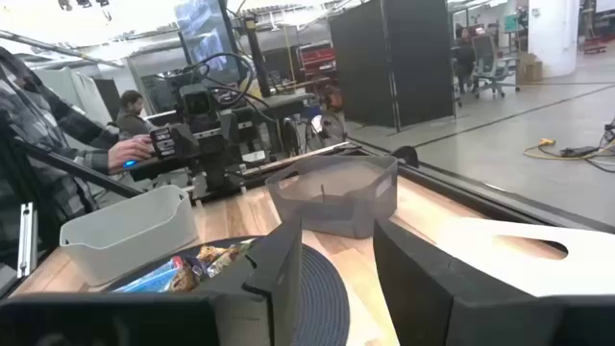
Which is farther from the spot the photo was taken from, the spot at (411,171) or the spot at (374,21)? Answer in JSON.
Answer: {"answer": "spot at (374,21)"}
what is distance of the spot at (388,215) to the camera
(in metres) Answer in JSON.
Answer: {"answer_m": 0.492}
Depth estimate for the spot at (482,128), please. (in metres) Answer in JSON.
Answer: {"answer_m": 3.686}
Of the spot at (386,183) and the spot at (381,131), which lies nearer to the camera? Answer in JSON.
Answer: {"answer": "spot at (386,183)"}
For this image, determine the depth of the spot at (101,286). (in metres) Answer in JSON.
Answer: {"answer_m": 0.476}
